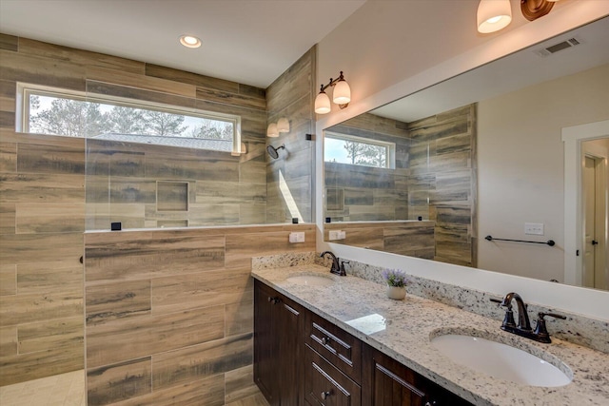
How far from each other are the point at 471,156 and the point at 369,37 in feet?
3.72

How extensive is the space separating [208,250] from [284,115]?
1.72 metres

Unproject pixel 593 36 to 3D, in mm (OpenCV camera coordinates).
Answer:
(1025, -591, 1012)

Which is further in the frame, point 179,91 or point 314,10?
point 179,91

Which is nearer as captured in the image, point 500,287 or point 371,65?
point 500,287

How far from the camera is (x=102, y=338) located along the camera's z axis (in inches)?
71.0

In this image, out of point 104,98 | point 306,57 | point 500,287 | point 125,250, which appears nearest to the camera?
point 500,287

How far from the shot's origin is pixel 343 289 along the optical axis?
1.76 m

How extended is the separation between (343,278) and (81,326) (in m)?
2.45

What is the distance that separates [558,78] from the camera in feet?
3.69

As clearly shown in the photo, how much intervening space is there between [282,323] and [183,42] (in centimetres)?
247

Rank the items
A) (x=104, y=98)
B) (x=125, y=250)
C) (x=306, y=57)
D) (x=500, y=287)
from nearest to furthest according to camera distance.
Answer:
(x=500, y=287) → (x=125, y=250) → (x=104, y=98) → (x=306, y=57)

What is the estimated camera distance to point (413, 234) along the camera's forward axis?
5.72 ft

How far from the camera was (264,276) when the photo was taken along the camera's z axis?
6.83 ft

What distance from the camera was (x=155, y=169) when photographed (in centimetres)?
272

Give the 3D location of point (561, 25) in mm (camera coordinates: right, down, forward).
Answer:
(953, -659, 1056)

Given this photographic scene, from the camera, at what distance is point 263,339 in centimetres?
211

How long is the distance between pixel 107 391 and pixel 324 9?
2992mm

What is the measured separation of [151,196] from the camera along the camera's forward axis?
2.70 m

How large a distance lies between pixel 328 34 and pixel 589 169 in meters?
2.05

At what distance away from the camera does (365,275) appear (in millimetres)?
1997

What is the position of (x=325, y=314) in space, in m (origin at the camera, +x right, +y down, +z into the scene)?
(0.10, 0.53, 1.37)

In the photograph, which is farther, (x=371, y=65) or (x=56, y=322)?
(x=56, y=322)
